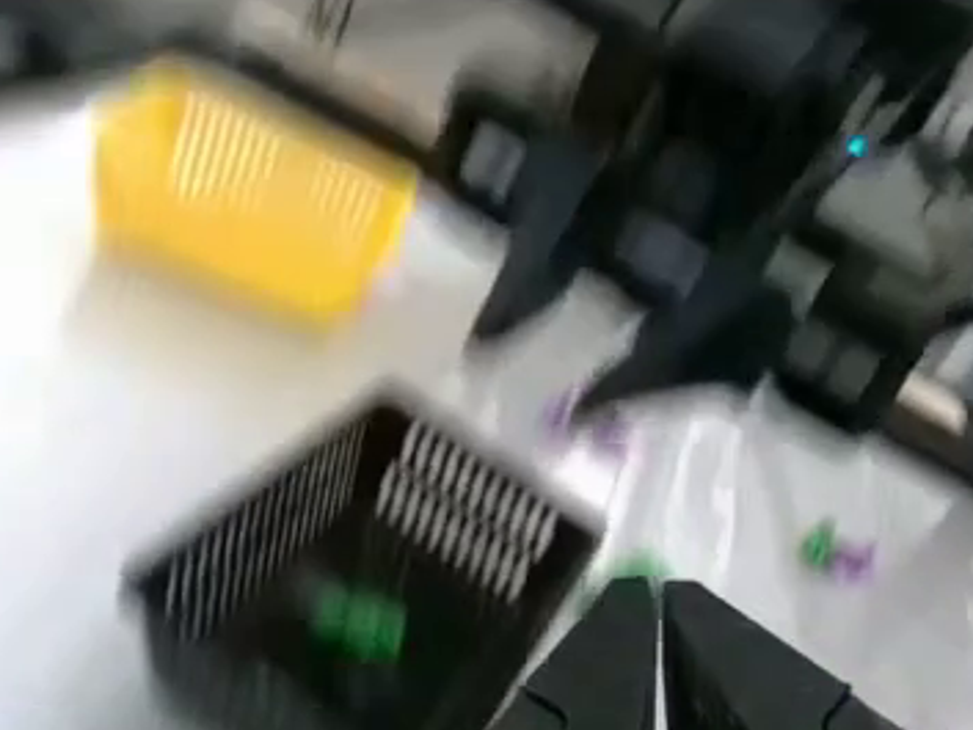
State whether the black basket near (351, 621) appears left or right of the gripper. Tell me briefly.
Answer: From what I can see, left.
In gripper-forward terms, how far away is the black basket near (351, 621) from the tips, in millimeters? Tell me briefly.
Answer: Something like 193 millimeters.
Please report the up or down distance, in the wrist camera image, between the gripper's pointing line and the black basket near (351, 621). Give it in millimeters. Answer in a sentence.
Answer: That's 112 millimeters down, gripper frame.
